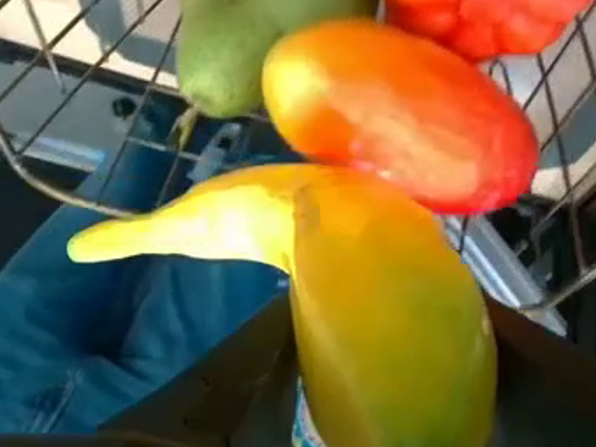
depth reading for the rounded orange-red mango at (x=399, y=113): 17.3 cm
depth reading for point (x=545, y=197): 34.9 cm
depth reading for the banana at (x=377, y=326): 8.0 cm
depth reading for point (x=447, y=50): 18.9 cm
